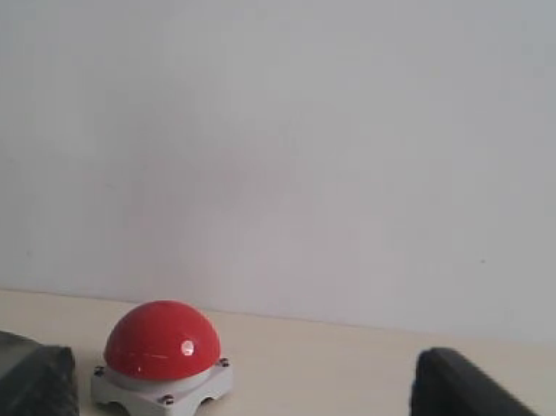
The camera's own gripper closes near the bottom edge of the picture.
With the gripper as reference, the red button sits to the left.
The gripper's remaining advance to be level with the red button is 358 millimeters.
